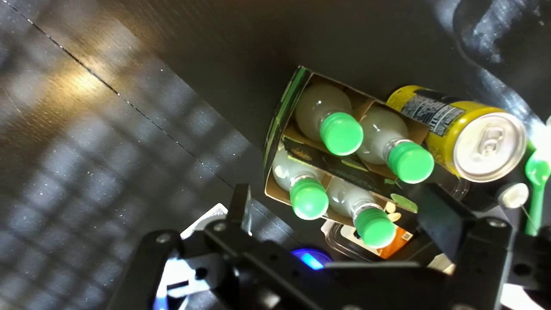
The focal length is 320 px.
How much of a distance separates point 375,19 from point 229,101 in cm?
18.1

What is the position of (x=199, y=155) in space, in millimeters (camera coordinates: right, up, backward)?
(-94, 1, -382)

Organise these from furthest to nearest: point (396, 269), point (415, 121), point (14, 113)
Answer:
point (14, 113) > point (415, 121) > point (396, 269)

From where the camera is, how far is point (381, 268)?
0.312ft

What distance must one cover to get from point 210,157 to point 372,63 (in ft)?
0.71

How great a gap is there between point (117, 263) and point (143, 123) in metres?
0.21

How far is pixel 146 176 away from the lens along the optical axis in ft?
1.28

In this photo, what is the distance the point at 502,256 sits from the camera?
0.09 m

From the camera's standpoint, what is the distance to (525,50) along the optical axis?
0.35 meters

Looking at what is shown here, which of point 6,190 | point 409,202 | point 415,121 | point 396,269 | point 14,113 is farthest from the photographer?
point 6,190

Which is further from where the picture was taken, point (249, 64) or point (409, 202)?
point (249, 64)

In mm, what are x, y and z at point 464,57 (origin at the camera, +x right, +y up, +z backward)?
(209, 111, -354)

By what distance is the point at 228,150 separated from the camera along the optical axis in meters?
0.38

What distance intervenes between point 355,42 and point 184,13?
0.18 meters

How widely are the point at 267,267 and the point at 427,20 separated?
34.9cm

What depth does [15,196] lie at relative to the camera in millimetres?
392

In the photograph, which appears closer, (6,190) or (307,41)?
(307,41)

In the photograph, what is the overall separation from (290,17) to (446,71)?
18.6cm

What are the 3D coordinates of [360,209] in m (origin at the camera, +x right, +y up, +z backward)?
(0.066, -0.042, -0.252)

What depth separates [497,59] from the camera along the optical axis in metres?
0.36

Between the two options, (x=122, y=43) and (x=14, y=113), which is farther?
(x=14, y=113)

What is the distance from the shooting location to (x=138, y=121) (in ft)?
1.20

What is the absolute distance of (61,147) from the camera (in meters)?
0.37
